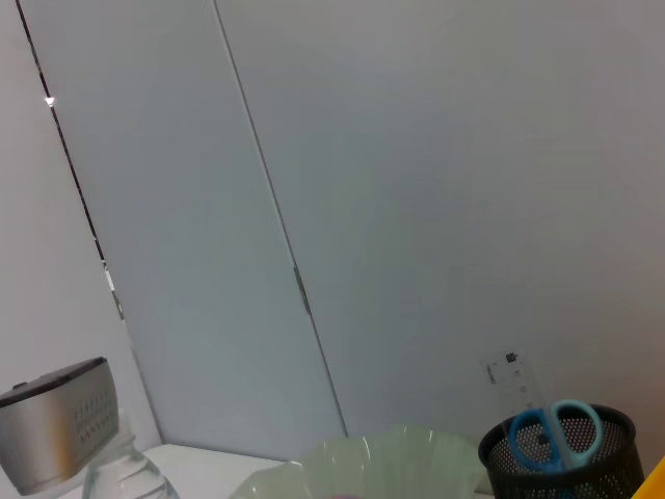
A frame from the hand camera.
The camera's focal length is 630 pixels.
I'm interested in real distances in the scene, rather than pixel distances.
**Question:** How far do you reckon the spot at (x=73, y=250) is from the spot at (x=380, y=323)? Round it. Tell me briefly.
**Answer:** Somewhere around 52 cm.

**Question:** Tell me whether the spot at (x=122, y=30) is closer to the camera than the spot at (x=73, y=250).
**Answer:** Yes

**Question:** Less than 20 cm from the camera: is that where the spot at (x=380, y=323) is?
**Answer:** No

